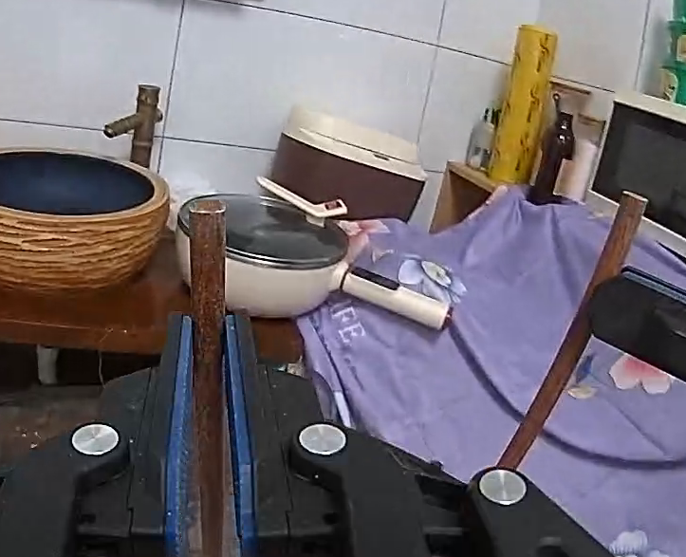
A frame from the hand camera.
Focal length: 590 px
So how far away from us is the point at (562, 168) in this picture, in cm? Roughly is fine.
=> About 114cm
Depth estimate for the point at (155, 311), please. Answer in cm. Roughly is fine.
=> About 85cm
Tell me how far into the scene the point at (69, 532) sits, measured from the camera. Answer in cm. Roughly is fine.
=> About 6cm
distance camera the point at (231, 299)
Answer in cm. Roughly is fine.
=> About 87cm
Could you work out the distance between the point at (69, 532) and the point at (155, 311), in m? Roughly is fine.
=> About 0.83m
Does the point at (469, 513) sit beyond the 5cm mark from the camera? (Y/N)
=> Y
